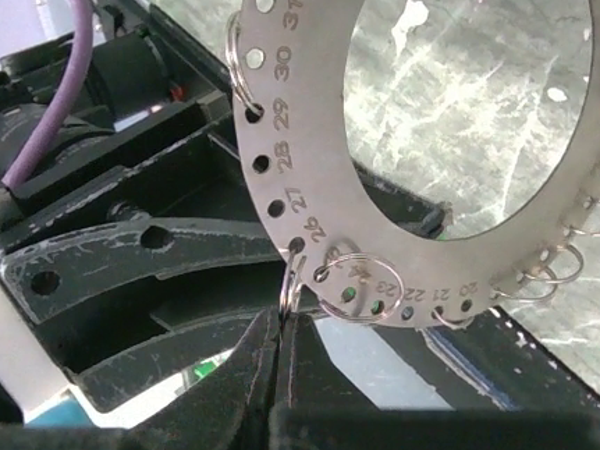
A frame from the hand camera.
Operator: Tell me which of the surface at (416, 400) and the surface at (457, 301) sits nearer to the lens.
A: the surface at (416, 400) B: the surface at (457, 301)
Robot: B
Operator: Report the depth value at the surface at (547, 205).
A: 9.3 cm B: 18.5 cm
Robot: B
Operator: Based on this photo, what's the distance between the surface at (416, 400) and the surface at (259, 248)?
A: 33.9 cm B: 69.7 cm
Robot: A
Operator: how far between the surface at (403, 56) and the surface at (229, 308)
A: 12.3 cm B: 38.9 cm C: 26.5 cm D: 18.0 cm
Robot: D
Operator: What distance separates the surface at (229, 308) from the camera?
A: 19.1 cm B: 35.4 cm C: 65.5 cm
Robot: A
Operator: How far does the camera sit from the surface at (403, 56)?
A: 3.1 cm B: 6.7 cm C: 31.1 cm D: 14.4 cm
Robot: C
